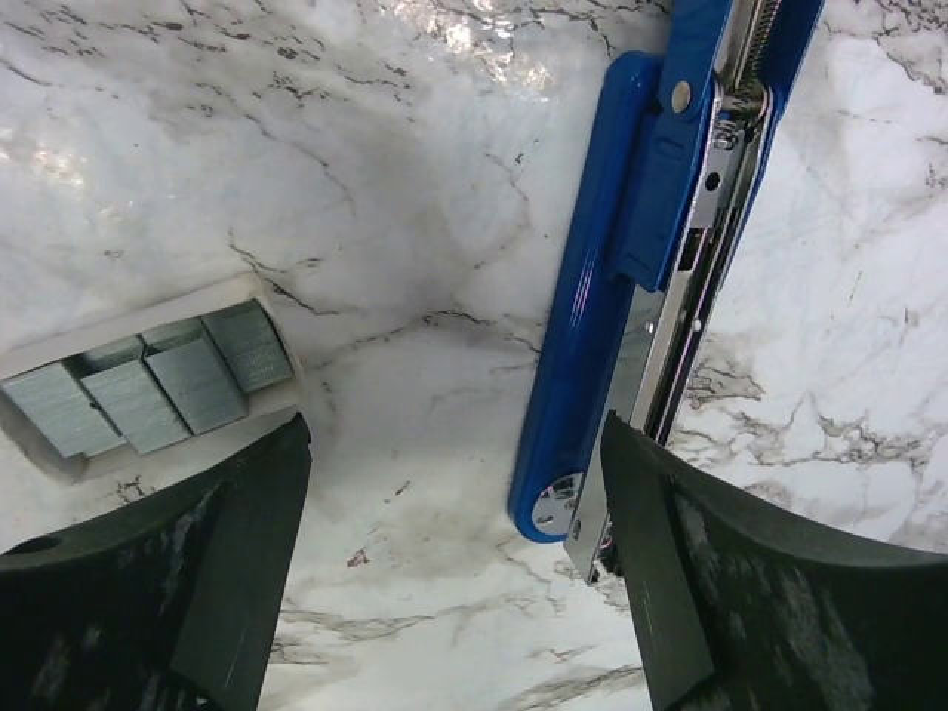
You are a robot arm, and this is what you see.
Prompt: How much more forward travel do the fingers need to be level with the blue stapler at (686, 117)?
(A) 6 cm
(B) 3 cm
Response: (B)

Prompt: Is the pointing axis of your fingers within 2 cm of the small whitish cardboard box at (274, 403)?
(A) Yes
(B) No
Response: (B)

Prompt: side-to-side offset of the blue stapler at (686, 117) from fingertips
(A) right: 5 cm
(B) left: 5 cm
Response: (A)

